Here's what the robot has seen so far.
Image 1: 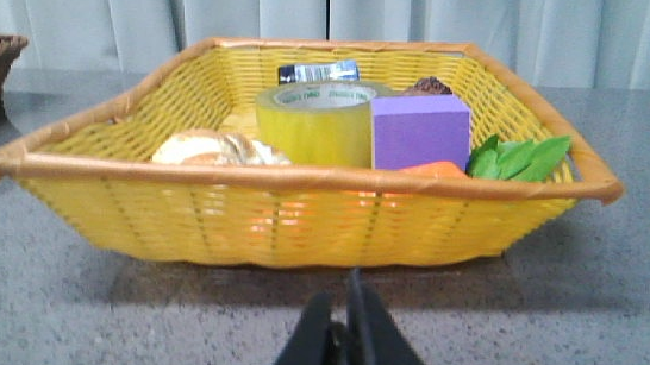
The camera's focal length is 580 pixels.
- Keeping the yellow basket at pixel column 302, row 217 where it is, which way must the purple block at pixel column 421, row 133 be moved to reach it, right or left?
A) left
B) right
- A) left
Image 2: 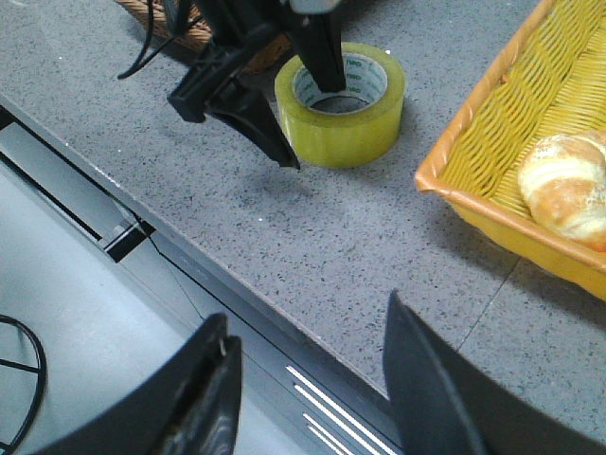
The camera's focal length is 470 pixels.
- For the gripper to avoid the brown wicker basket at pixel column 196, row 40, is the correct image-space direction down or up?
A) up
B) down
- B) down
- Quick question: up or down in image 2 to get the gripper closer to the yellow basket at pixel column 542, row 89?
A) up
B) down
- A) up
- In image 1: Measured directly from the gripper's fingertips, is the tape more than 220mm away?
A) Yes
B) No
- A) Yes
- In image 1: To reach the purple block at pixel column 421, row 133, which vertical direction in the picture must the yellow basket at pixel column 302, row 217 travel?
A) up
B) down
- A) up
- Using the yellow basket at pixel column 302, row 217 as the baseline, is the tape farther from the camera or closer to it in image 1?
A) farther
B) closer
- A) farther
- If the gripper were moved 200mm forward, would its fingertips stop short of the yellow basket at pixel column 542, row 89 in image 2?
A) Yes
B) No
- A) Yes
